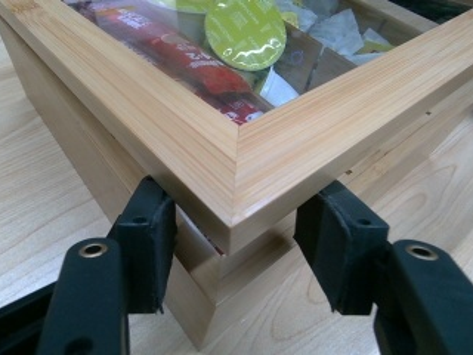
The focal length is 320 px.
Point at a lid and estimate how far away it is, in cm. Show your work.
Location: (246, 30)
Edges: (206, 35), (286, 35)
Size in pixels = 286 - 206 = 80 px
True size: about 5.3 cm
Distance = focal length * true size / size in pixels = 320 * 5.3 / 80 = 21.2 cm
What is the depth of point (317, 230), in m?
0.08
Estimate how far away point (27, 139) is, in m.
0.23
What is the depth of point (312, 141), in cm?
7.7
